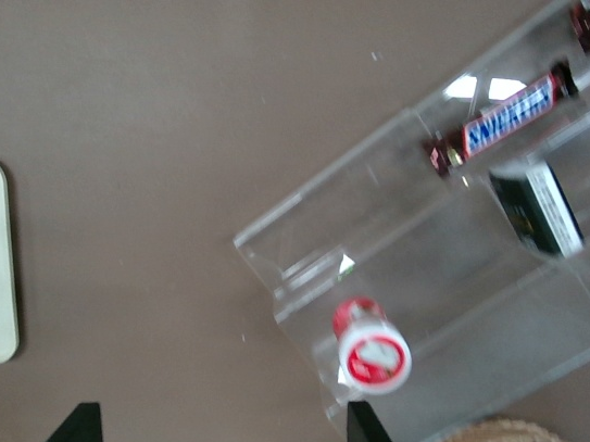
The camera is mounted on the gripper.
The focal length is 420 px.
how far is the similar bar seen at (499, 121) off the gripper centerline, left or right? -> Right 24.1cm
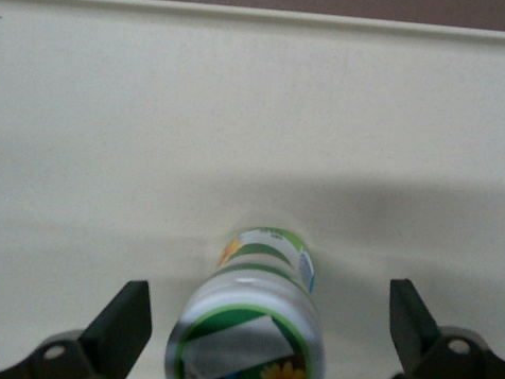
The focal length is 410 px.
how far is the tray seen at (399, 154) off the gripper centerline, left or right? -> Right 6.3cm
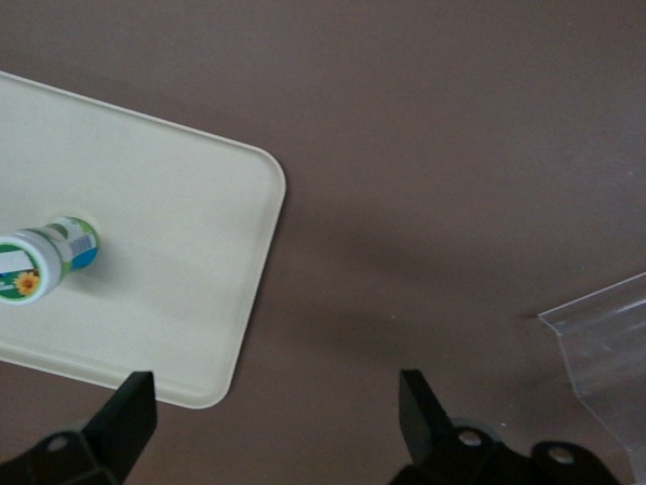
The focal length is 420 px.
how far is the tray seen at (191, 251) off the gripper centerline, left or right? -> Left 9.8cm
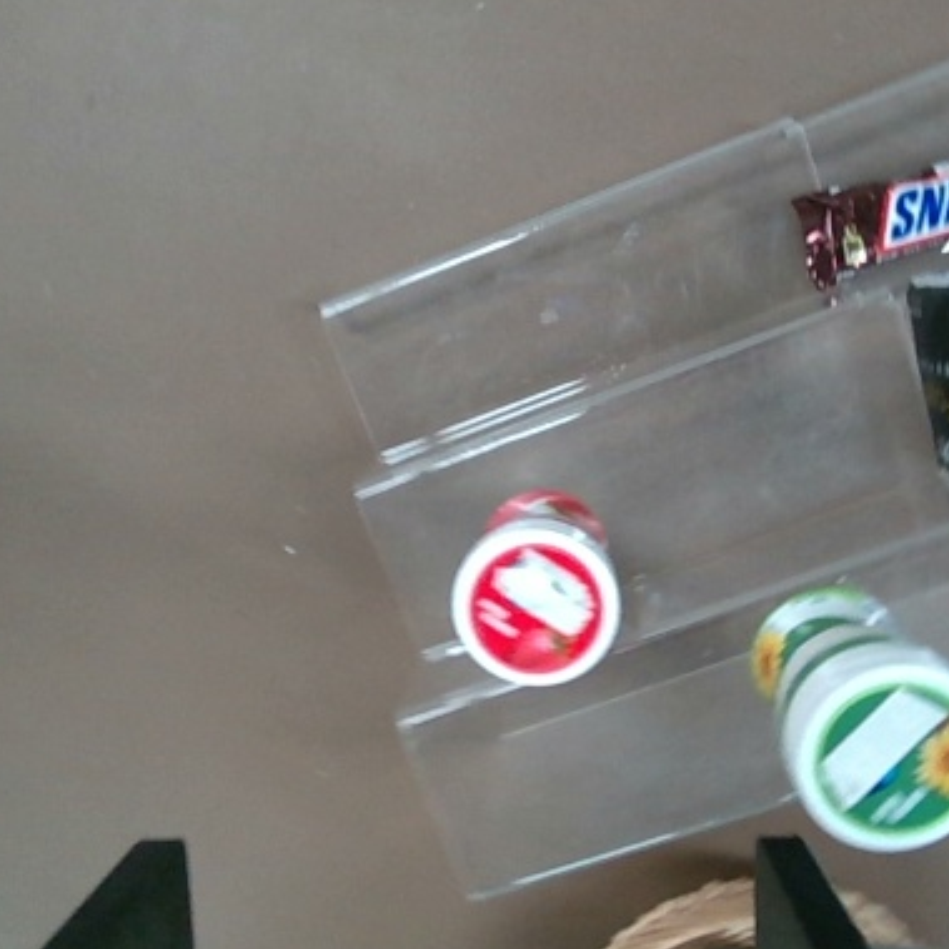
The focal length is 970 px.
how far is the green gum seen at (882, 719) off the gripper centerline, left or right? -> Right 10.2cm
